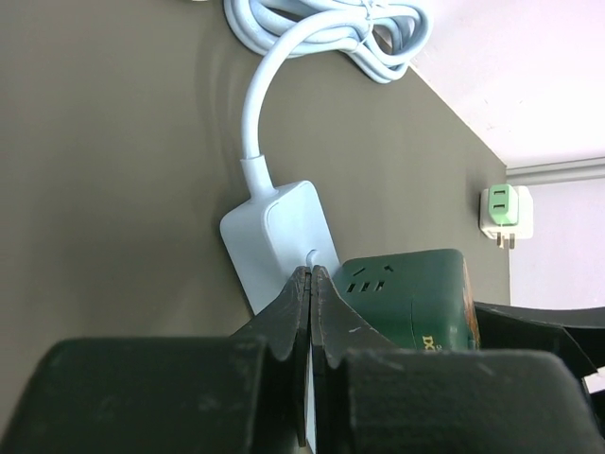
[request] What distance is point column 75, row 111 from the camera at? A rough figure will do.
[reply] 12 cm
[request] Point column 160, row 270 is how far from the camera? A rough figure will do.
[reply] 14 cm
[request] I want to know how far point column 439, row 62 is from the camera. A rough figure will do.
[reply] 33 cm
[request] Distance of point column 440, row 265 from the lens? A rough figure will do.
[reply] 16 cm
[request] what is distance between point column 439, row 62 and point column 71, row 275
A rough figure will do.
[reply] 33 cm
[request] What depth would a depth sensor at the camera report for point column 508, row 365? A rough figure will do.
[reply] 3 cm
